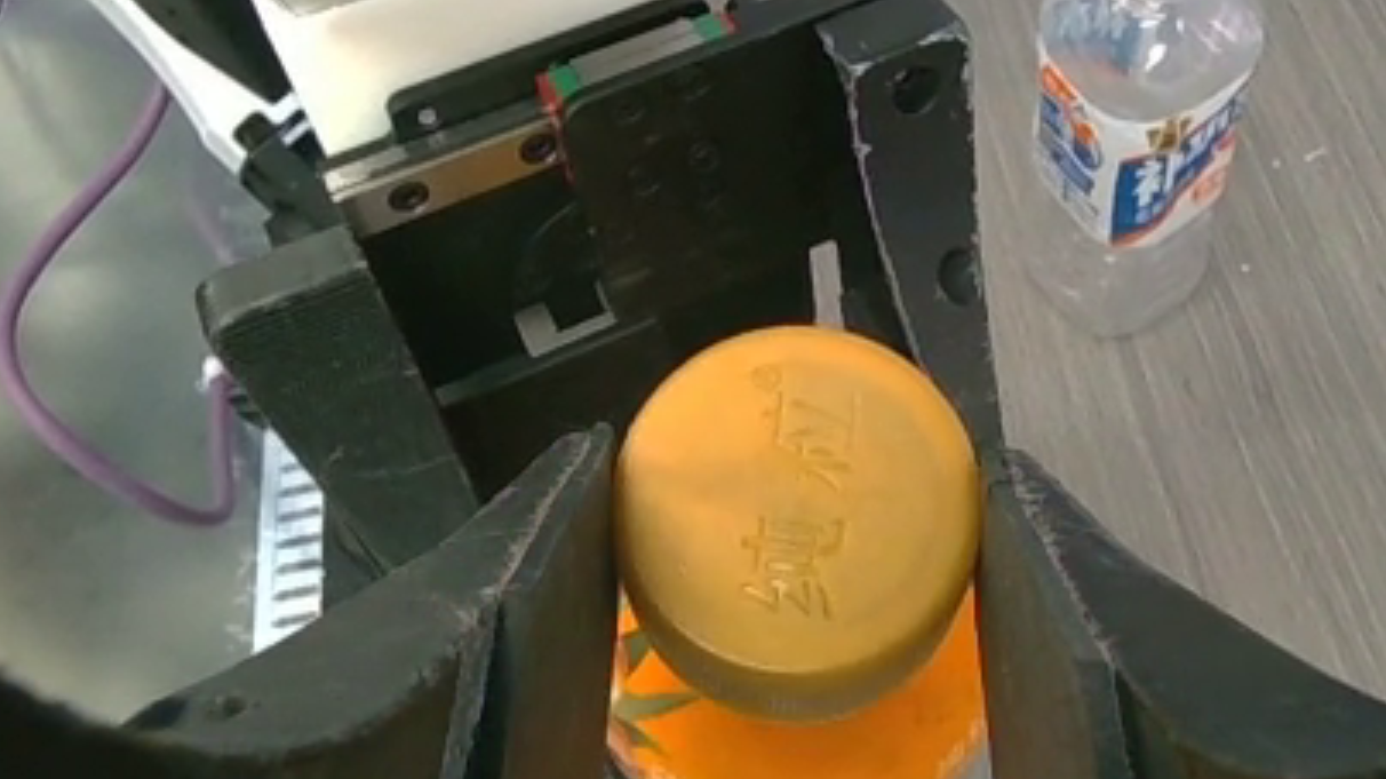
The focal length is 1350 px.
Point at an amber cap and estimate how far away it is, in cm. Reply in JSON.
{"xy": [797, 471], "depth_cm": 13.7}
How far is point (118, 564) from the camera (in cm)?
54.1
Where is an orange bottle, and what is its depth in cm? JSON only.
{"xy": [797, 691], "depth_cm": 13.0}
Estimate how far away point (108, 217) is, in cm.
63.4
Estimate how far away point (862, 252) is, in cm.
21.9
